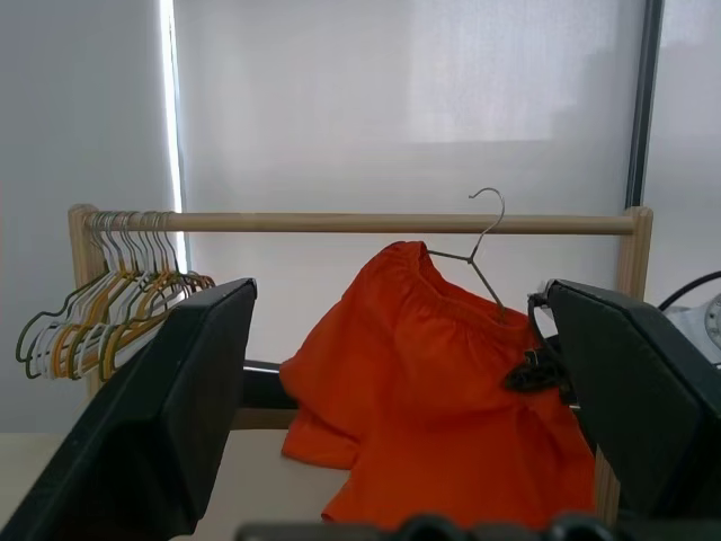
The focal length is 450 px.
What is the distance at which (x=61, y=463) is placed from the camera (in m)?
0.06

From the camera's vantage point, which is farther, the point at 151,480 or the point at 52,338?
the point at 52,338

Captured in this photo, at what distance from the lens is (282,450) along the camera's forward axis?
0.64 metres

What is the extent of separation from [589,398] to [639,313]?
0.02 m

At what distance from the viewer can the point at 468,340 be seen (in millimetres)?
481

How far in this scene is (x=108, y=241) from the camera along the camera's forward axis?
721 millimetres

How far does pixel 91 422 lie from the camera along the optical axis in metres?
0.06

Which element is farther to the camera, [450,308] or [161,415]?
[450,308]

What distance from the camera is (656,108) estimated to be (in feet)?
3.18

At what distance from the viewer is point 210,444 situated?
0.07m

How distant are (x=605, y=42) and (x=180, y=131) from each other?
978 mm

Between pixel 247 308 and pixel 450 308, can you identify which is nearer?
pixel 247 308

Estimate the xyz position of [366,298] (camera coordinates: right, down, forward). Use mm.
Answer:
(6, 34, 518)

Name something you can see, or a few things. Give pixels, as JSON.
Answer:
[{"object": "shorts", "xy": [435, 383]}, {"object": "wooden rail", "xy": [372, 222]}, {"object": "wire hanger", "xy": [471, 260]}]

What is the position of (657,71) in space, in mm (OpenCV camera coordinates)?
(637, -425, 954)

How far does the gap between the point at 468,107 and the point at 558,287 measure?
1002 mm

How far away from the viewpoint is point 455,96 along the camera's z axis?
100.7 cm
